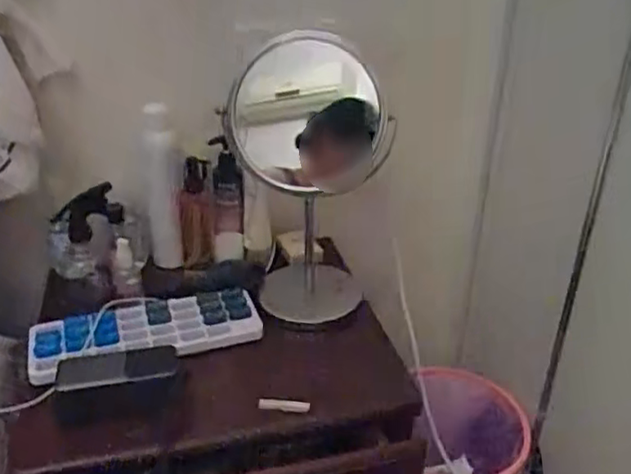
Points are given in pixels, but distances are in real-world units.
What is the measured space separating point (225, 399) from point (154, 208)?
39.5 centimetres

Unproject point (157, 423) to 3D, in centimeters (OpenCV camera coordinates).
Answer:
(-17.4, 20.6, 70.8)

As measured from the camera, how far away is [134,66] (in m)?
0.907

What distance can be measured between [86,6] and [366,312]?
1.871 ft

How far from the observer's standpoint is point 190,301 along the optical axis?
880mm

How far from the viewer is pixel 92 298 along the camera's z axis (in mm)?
923

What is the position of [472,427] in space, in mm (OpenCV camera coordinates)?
(286, 348, 1177)

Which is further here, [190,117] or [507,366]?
[507,366]

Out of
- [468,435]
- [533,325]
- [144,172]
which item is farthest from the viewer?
[533,325]

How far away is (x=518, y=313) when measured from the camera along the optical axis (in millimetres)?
1420

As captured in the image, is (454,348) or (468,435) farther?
(454,348)

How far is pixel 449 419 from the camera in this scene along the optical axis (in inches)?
46.64

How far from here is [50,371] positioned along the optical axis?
0.767m

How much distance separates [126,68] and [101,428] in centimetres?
50.1

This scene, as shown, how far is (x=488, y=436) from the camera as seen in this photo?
117.4cm

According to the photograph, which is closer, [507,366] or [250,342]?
[250,342]

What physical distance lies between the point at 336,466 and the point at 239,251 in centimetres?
38.8

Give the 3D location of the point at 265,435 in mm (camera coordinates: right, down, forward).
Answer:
(-56, 222, 719)

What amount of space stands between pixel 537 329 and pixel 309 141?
772 millimetres

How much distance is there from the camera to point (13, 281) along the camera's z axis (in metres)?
0.883

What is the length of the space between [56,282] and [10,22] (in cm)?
35.7

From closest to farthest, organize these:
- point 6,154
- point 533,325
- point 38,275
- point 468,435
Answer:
point 6,154, point 38,275, point 468,435, point 533,325

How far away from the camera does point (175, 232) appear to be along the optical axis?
1.012 m
